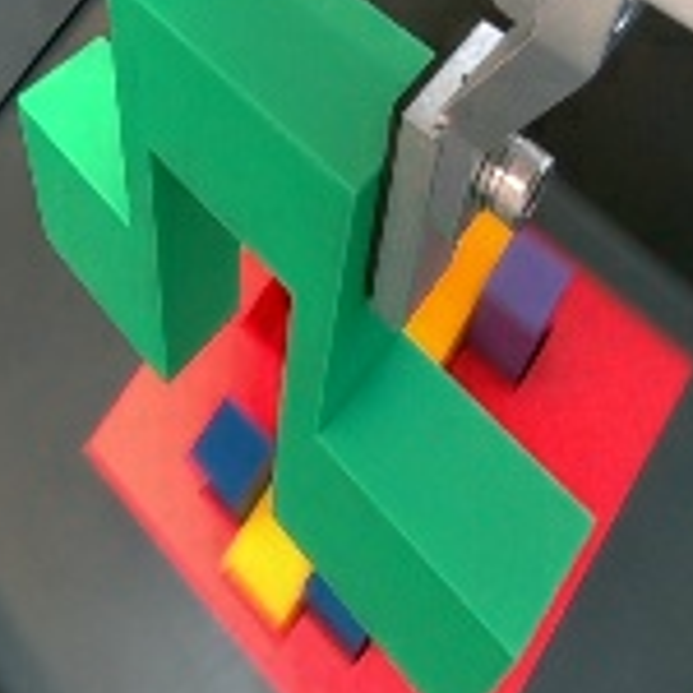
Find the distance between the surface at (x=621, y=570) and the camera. 42.6 cm.
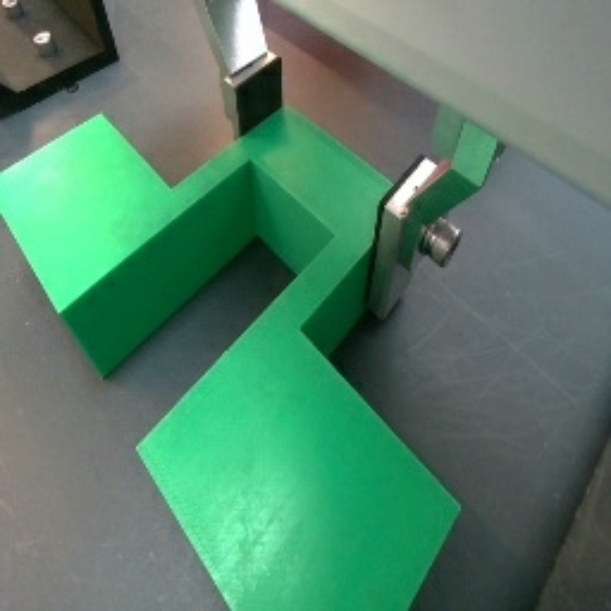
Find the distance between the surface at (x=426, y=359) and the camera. 13.4 cm.
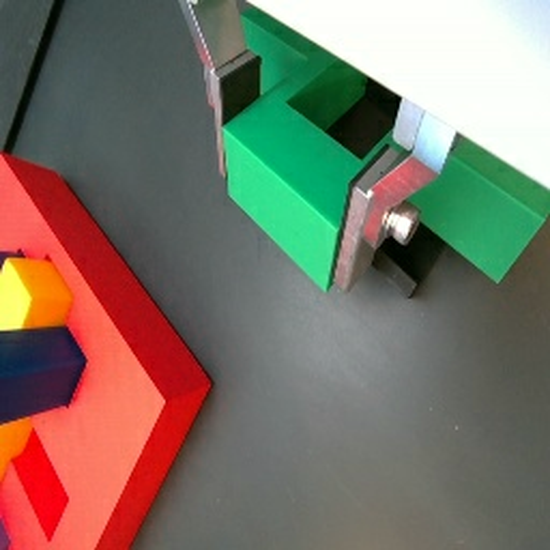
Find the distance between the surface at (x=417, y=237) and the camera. 19.1 cm.
